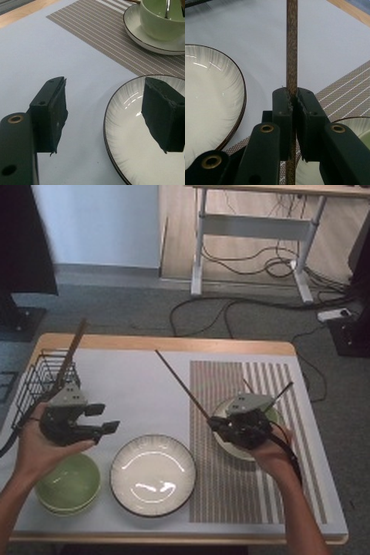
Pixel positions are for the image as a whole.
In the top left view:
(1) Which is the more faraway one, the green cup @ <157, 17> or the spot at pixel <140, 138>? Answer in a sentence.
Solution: The green cup @ <157, 17> is more distant.
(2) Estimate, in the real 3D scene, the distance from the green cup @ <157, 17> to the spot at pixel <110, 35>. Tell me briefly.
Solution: ~0.108 m
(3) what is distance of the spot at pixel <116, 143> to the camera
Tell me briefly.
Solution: Close to 0.218 m.
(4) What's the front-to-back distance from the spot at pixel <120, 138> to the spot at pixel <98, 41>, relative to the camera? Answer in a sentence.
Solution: The spot at pixel <98, 41> is farther by 0.137 m.
